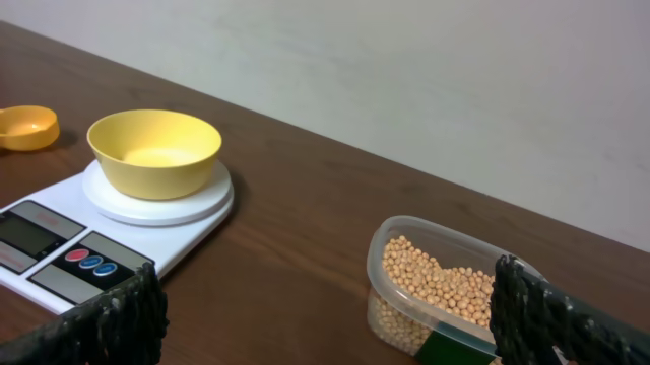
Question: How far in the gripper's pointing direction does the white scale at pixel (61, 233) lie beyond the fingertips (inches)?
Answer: 6.2 in

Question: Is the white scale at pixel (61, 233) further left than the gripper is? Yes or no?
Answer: yes

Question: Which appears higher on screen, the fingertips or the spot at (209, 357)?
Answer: the fingertips

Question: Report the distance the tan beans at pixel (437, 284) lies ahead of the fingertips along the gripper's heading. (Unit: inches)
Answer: 5.5 in

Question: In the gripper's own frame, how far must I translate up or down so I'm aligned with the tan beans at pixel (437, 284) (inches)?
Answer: down 4.6 in

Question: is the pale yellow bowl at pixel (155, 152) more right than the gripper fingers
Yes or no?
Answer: no

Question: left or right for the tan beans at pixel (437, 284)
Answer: right

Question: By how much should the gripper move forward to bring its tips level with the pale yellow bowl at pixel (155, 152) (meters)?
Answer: 0.262 m

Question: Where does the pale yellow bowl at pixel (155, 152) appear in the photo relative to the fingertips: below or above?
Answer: above

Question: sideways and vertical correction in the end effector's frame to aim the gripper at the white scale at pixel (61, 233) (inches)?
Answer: left 8.7 in / down 3.3 in

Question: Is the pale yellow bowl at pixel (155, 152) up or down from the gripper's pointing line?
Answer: down

